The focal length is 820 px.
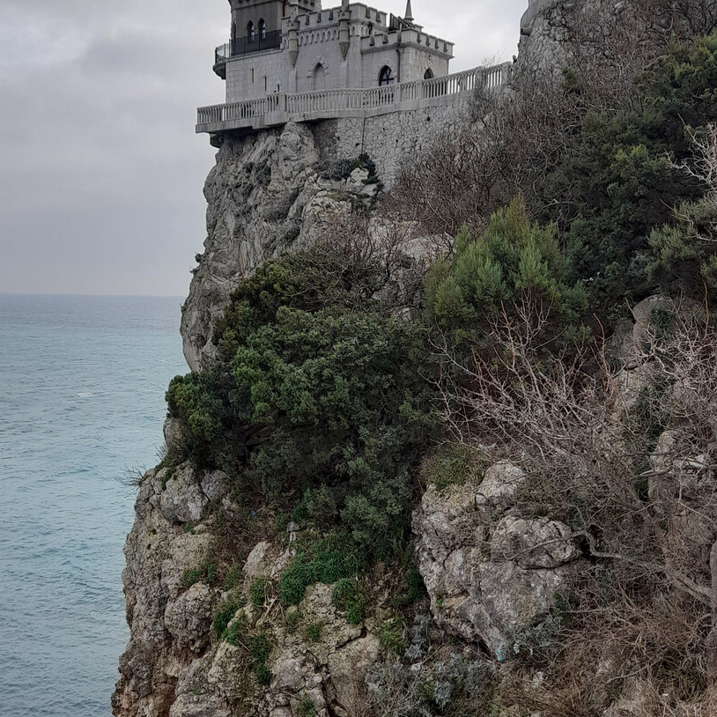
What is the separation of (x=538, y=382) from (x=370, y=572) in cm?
371

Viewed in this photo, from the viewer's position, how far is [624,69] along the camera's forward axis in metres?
17.1

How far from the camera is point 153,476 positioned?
51.6 ft

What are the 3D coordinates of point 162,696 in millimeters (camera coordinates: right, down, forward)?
(-3228, 5539, 13507)

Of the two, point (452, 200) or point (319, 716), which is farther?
point (452, 200)

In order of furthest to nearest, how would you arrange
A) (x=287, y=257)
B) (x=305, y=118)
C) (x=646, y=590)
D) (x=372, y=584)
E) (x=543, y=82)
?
(x=305, y=118), (x=543, y=82), (x=287, y=257), (x=372, y=584), (x=646, y=590)

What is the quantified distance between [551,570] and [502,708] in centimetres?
169

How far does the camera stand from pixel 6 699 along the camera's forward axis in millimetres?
22792

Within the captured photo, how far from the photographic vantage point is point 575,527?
1027 centimetres

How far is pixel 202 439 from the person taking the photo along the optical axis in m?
14.4

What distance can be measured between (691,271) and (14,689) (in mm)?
21306

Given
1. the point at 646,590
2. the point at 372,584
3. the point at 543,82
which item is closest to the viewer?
the point at 646,590

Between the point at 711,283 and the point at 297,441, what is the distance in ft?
21.7

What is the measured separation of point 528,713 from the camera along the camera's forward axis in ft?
30.8

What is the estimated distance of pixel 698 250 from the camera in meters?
12.3

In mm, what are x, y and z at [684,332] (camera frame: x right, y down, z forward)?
(3946, -324, 10087)

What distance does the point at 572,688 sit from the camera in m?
9.29

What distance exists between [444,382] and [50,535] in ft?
86.8

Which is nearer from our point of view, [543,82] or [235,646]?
[235,646]

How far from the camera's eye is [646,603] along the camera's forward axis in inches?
378

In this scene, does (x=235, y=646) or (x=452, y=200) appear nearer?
(x=235, y=646)

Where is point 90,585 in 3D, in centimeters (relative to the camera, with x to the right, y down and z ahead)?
(-976, 823, 2958)

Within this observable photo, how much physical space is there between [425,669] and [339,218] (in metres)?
14.5
